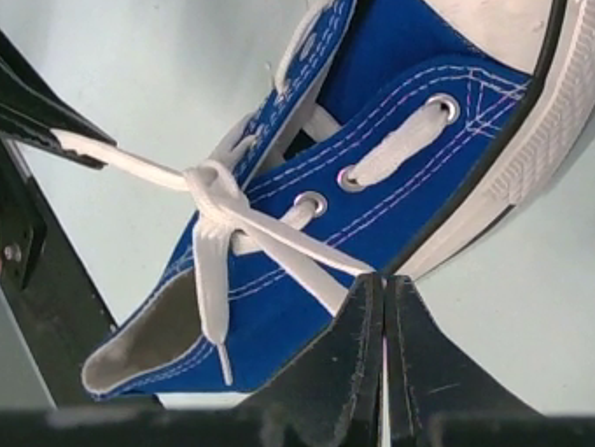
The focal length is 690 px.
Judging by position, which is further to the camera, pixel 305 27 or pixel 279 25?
pixel 279 25

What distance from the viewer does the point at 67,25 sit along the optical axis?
44.5 centimetres

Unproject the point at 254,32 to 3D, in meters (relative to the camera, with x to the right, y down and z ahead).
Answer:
(-0.018, -0.084, 0.304)

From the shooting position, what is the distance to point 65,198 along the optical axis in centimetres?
48.2

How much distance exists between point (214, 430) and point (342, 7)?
0.174 metres

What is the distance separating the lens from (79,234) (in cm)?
47.2

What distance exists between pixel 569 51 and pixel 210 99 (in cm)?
20.4

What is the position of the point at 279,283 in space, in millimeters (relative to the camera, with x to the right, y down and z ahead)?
(-5, 19, 224)

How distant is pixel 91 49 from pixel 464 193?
0.983 feet

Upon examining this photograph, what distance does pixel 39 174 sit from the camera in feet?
1.681

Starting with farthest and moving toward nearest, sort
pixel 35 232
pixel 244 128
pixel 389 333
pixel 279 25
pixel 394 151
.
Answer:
1. pixel 35 232
2. pixel 279 25
3. pixel 244 128
4. pixel 394 151
5. pixel 389 333

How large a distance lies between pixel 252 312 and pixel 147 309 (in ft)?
0.186

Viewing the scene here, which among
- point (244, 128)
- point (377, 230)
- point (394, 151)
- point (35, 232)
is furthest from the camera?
point (35, 232)

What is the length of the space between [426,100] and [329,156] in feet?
0.104

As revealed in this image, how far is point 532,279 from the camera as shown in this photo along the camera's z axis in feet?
0.695

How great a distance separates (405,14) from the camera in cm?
18.3

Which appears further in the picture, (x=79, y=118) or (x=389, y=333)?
(x=79, y=118)

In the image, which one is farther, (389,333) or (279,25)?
(279,25)

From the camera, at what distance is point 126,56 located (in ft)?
1.292

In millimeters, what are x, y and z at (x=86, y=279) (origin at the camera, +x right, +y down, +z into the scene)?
(-136, 36, 468)

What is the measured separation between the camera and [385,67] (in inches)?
7.56

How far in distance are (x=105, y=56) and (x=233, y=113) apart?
0.128 meters

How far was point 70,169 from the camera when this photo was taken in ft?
1.538
